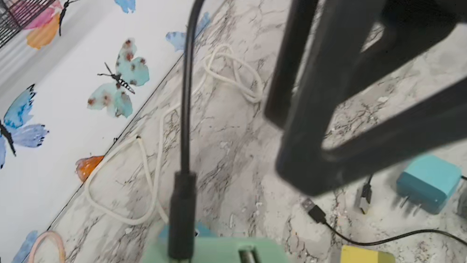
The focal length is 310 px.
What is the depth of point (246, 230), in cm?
37.7
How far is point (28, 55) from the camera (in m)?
0.484
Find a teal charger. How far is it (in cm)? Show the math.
Location: (427, 183)
Opposite edges: (415, 203), (441, 159)
Apparent size = √((441 − 415)² + (203 − 159)²) = 51 px
Real size ≈ 4.8 cm
Distance from the camera = focal length × real size / apparent size = 310 × 4.8 / 51 = 29.2 cm
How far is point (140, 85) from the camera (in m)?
0.648
